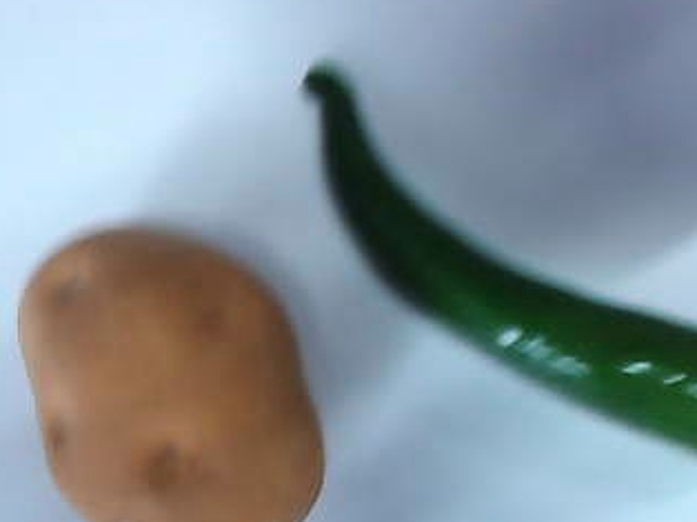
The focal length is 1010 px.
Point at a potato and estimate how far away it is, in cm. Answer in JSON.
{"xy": [180, 434], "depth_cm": 20.4}
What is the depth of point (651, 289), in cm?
26.6
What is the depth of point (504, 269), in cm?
24.0
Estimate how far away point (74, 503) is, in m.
0.218
